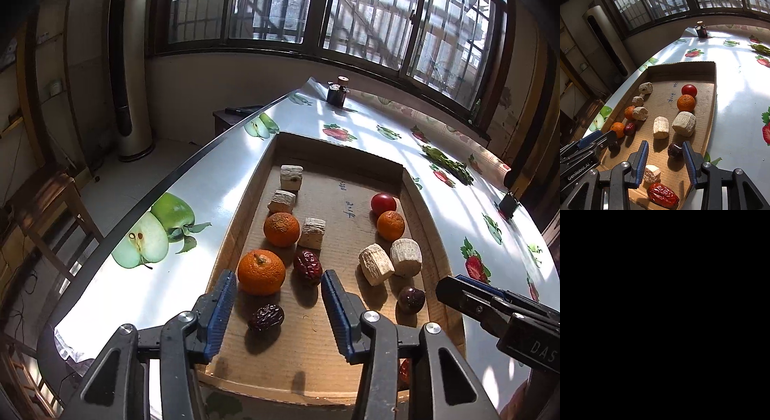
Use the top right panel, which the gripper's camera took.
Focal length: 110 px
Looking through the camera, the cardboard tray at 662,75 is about 317 millimetres away.
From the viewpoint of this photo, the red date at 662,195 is 96 millimetres away.
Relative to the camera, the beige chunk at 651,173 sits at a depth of 122 millimetres.
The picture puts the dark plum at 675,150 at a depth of 138 millimetres.
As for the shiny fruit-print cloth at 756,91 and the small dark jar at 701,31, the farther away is the small dark jar.
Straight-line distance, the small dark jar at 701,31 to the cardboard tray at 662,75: 405 millimetres.
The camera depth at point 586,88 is 1529 millimetres.
